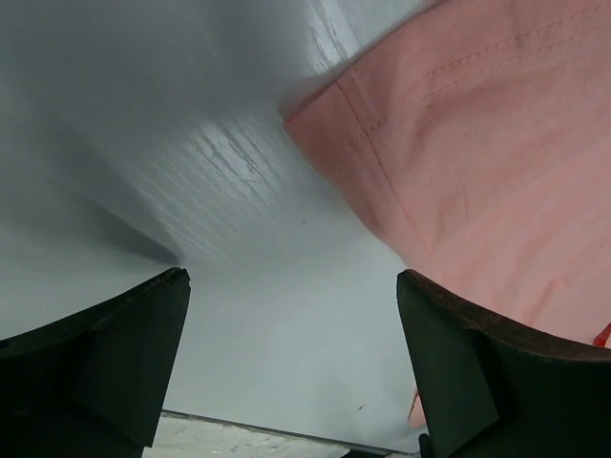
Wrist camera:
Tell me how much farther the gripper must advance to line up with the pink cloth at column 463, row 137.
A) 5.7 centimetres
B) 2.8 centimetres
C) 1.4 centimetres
B) 2.8 centimetres
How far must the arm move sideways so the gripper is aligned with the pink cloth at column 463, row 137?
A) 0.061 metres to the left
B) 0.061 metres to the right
B) 0.061 metres to the right
